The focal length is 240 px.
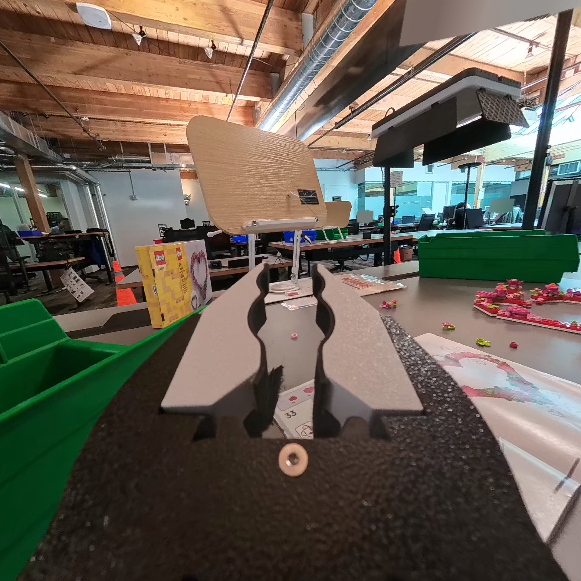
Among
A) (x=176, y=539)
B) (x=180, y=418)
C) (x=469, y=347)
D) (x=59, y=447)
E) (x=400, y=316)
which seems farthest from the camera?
(x=400, y=316)

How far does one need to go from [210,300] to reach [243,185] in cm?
26.7

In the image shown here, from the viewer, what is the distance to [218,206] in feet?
1.52

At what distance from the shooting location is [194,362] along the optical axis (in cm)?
7.5

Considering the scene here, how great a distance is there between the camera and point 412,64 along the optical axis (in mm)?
3768

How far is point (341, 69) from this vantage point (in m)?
3.07

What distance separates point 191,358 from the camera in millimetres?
76

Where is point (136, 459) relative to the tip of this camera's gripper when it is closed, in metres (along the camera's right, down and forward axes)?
(-0.034, 0.052, -0.099)

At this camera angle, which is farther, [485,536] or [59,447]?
[59,447]

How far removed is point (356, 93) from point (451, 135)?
2.98 metres

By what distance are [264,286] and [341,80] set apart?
13.347 feet

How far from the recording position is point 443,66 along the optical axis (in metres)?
3.98

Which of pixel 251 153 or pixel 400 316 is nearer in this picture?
pixel 400 316

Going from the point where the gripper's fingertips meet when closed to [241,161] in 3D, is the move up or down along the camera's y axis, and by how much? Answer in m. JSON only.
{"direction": "up", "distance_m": 0.258}

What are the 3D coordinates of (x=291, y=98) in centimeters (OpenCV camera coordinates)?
(1.1, -271.1, 343.6)

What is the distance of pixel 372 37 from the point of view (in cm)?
256.3

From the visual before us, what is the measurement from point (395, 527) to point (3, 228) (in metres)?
5.62

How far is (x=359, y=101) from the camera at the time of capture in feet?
16.01

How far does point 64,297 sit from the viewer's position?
4063 millimetres

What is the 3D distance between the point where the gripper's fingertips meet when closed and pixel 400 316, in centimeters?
31.5

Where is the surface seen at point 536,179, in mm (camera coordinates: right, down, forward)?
(1270, -572, 1261)

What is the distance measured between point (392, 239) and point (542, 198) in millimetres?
2858

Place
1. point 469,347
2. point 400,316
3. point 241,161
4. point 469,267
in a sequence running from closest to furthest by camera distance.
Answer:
1. point 469,347
2. point 400,316
3. point 241,161
4. point 469,267

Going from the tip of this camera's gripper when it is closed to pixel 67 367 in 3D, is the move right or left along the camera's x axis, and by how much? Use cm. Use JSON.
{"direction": "left", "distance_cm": 24.1}

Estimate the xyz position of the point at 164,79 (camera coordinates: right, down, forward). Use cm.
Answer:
(-185.9, -311.3, 359.5)

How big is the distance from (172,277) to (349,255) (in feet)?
6.38

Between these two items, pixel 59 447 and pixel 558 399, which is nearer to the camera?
pixel 59 447
